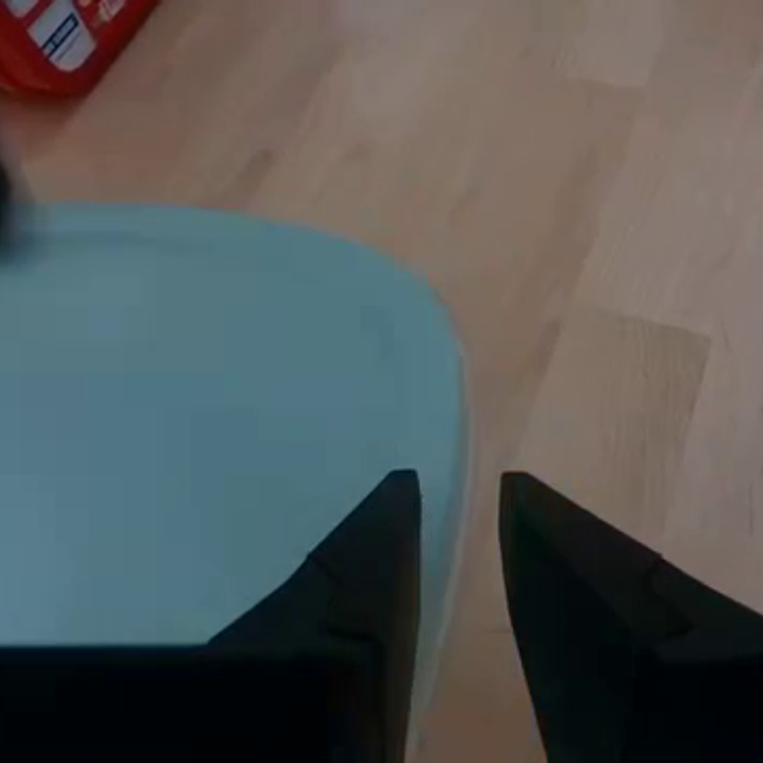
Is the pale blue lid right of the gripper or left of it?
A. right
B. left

B. left

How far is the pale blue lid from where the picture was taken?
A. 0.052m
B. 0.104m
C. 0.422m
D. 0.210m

D. 0.210m

